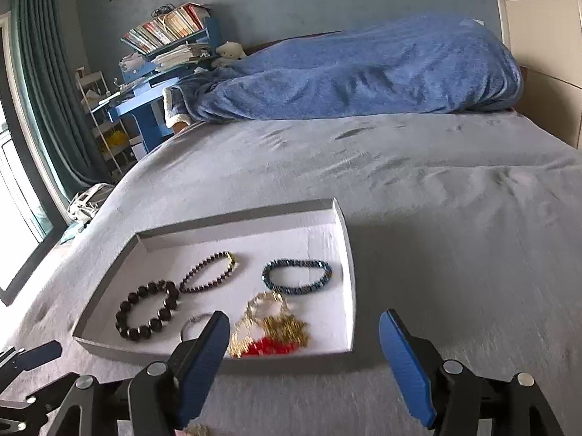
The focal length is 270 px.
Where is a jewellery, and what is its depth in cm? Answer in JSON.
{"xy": [284, 263], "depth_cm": 27.8}
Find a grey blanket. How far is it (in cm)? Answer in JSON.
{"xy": [507, 253], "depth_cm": 23.0}
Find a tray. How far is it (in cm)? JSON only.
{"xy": [306, 229], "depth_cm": 31.9}
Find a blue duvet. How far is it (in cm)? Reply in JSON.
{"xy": [427, 62], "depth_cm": 67.7}
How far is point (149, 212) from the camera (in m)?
0.47
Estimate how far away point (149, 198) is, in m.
0.52
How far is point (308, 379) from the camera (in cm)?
18.3
